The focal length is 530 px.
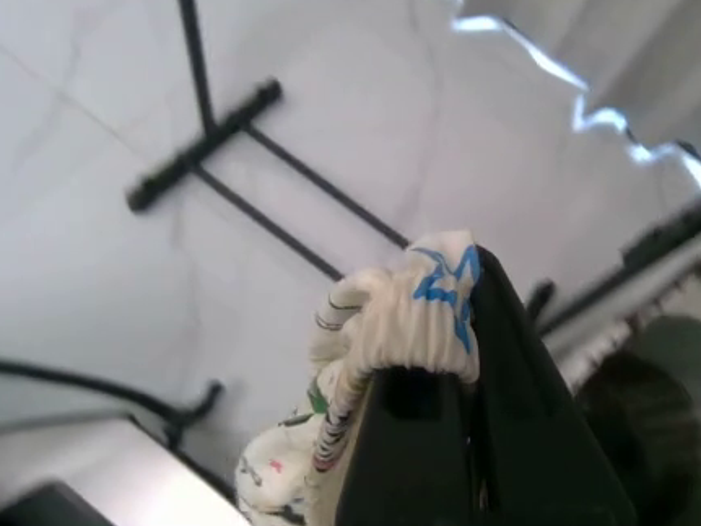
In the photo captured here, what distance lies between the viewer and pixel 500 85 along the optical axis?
1280 mm

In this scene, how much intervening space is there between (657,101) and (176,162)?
42.58 inches

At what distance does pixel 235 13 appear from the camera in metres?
1.243

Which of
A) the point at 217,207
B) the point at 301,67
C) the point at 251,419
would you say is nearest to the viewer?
the point at 251,419

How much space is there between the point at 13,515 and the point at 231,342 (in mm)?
407

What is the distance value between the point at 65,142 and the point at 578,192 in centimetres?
108.5

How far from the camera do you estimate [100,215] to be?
3.296 feet

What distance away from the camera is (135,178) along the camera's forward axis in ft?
3.433

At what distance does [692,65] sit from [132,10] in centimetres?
122.8

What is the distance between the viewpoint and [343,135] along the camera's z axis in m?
1.161

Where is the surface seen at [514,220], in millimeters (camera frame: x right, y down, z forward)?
(365, -94, 1137)

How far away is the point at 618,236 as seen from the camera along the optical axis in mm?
1160

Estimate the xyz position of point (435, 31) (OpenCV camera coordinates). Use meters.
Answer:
(0.215, -0.584, 1.316)

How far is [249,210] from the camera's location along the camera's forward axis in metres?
1.051

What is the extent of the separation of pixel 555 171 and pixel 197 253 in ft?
2.676

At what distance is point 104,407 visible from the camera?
2.875 feet

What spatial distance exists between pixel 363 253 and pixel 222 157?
1.135 ft

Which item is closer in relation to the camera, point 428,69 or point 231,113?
point 231,113

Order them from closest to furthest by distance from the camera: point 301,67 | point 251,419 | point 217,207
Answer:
1. point 251,419
2. point 217,207
3. point 301,67

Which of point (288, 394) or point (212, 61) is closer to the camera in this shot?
point (288, 394)

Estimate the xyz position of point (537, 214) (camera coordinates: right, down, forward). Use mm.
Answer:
(423, -111, 1154)

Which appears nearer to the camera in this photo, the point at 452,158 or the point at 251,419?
the point at 251,419

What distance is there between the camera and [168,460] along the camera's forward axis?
62.8 cm
